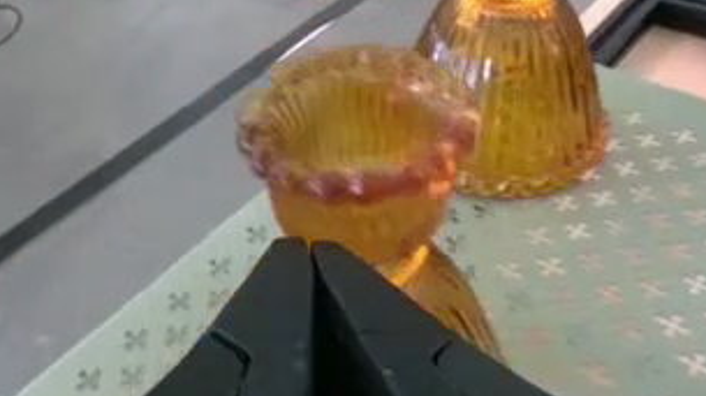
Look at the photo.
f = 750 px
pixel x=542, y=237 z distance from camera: 0.223 m.
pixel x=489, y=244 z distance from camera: 0.221 m.
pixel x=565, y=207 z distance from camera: 0.230 m.
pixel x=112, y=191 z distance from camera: 1.705 m.
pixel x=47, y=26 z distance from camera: 2.249 m.
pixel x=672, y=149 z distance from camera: 0.247 m.
